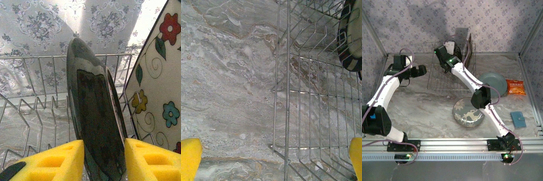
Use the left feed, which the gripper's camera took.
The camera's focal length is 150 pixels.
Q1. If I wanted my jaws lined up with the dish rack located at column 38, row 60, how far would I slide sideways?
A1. left by 12.1 centimetres

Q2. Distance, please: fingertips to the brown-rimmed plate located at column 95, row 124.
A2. 2.5 centimetres

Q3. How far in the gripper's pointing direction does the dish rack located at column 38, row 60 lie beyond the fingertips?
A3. 20.4 centimetres

